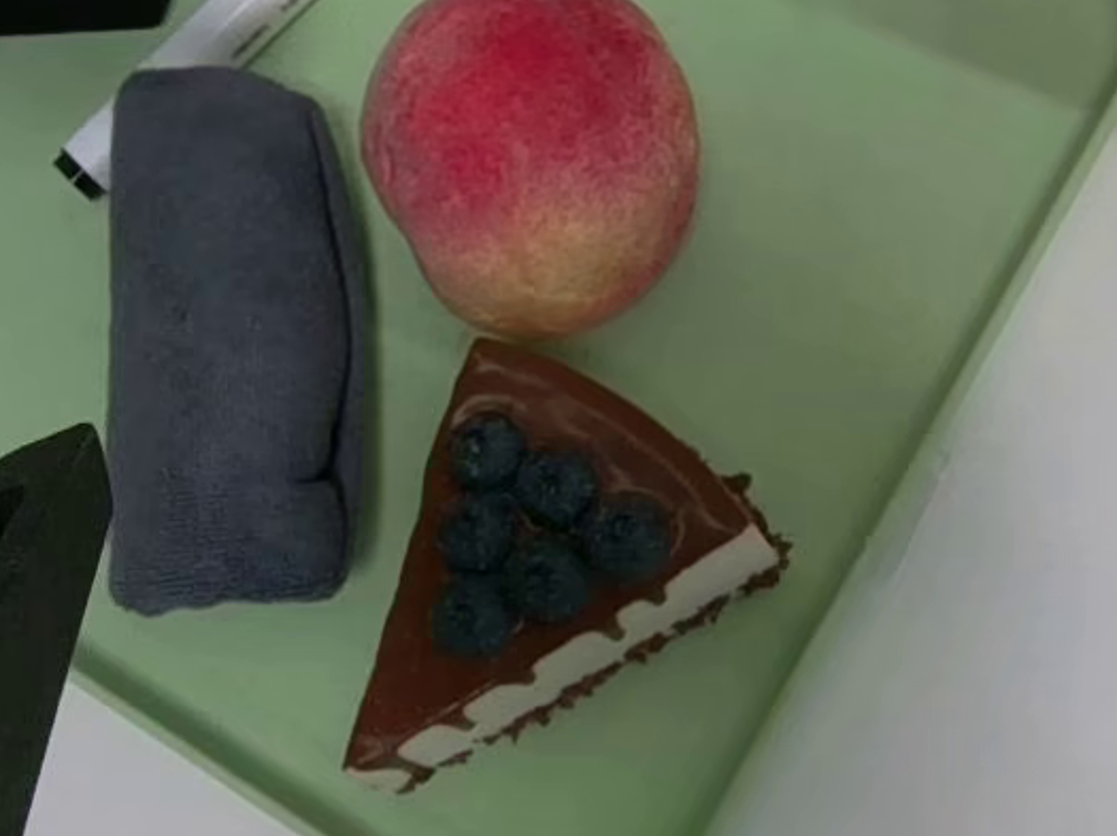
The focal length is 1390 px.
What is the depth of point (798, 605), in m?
0.296
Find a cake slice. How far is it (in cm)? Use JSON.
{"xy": [590, 543], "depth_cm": 25.9}
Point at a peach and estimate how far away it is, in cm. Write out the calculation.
Position in the image: (532, 118)
Endpoints: (398, 226), (680, 68)
Size in the image = √((680 − 398)² + (226 − 68)²) = 323 px
True size ≈ 6.6 cm
Distance = focal length × true size / size in the image = 1390 × 6.6 / 323 = 28.4 cm
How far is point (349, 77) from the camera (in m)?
0.353
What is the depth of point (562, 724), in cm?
30.1
